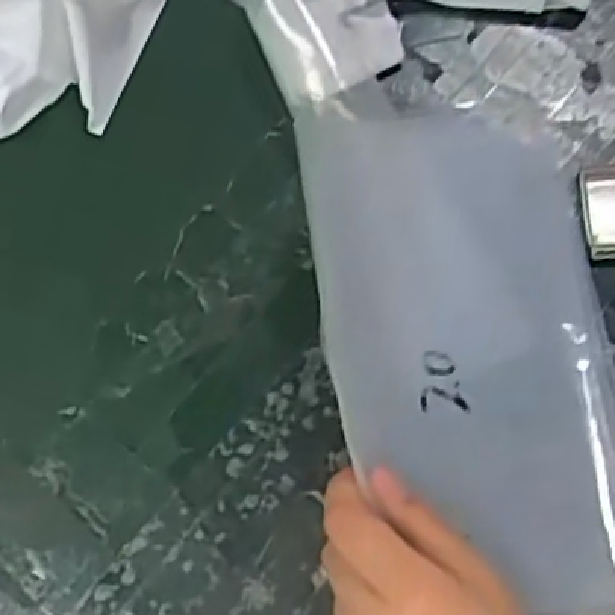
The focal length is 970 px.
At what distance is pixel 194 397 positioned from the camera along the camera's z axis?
0.447 meters

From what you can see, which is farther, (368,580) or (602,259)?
(602,259)

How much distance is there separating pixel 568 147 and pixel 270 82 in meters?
0.146

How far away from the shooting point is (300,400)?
1.453 feet

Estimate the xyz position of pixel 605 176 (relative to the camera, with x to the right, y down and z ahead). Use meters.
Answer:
(0.139, -0.061, 0.462)

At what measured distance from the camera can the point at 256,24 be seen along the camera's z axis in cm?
48.6

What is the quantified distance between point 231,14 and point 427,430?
235 mm

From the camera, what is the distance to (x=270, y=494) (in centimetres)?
43.4

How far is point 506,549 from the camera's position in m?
0.411

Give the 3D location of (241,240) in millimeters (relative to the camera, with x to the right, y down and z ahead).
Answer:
(-32, -32, 466)

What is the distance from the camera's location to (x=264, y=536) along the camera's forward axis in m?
0.428

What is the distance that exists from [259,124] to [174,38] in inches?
2.25

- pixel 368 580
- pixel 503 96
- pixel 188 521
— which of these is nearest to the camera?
pixel 368 580

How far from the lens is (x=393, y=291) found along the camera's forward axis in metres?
0.431

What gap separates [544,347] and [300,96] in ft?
0.549

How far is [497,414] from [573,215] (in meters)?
0.101

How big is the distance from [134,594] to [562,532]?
0.188 m

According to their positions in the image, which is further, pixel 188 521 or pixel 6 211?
pixel 6 211

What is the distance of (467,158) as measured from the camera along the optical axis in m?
0.456

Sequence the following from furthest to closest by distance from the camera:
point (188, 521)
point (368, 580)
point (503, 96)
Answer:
1. point (503, 96)
2. point (188, 521)
3. point (368, 580)

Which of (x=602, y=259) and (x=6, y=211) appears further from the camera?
(x=6, y=211)

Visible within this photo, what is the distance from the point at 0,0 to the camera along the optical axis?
1.492ft

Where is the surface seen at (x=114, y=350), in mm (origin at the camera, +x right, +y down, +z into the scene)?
(-91, 20, 455)
